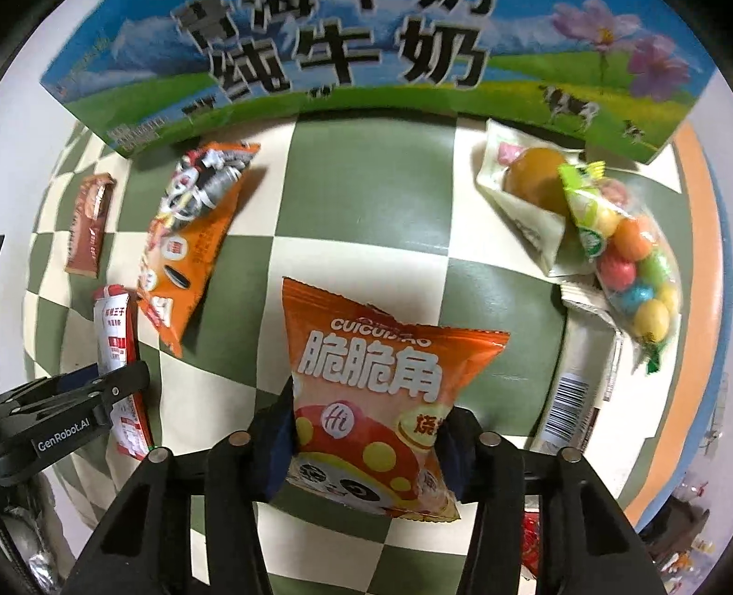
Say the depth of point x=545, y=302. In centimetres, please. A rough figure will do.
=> ~12 centimetres
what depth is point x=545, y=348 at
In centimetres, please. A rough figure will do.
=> ~11 centimetres
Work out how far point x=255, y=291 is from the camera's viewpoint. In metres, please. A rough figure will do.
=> ~0.14 metres
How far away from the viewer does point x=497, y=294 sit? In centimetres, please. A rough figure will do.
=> ~12 centimetres
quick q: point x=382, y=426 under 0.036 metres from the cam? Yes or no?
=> no
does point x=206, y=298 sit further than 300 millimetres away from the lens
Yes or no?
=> no
